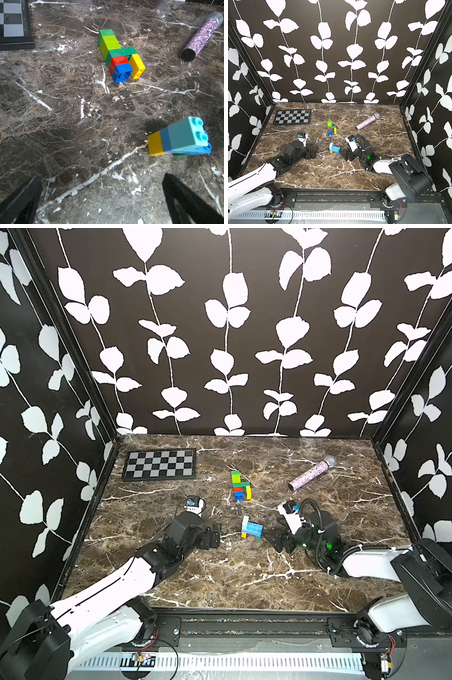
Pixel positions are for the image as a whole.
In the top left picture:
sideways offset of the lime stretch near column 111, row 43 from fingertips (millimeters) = right by 24
